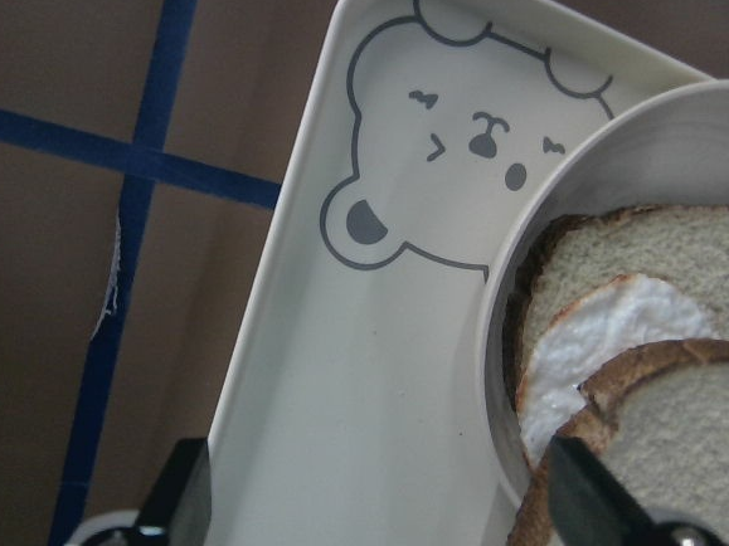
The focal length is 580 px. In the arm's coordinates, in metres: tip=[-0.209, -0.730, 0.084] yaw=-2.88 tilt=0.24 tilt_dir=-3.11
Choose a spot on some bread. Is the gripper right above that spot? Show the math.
Bread: pixel (655, 417)
Where the gripper would land: (327, 378)
Gap right in the image ≈ 0.098 m
Gap up in the image ≈ -0.005 m
Image right, in the arm's axes = (cos(yaw), sin(yaw)) = (cos(-2.88), sin(-2.88)) = (-0.966, -0.259)
Image up, in the arm's axes = (-sin(yaw), cos(yaw)) = (0.259, -0.966)
Move = gap right × image right + gap up × image up = 0.098 × (-0.966, -0.259) + (-0.005) × (0.259, -0.966) = (-0.096, -0.021) m
New position = tip + move = (-0.209, -0.730) + (-0.096, -0.021) = (-0.305, -0.751) m
Distance to move = √((-0.096)² + (-0.021)²) = 0.098 m
Lined up (within 0.02 m)? 0.098 ≥ 0.02, so no
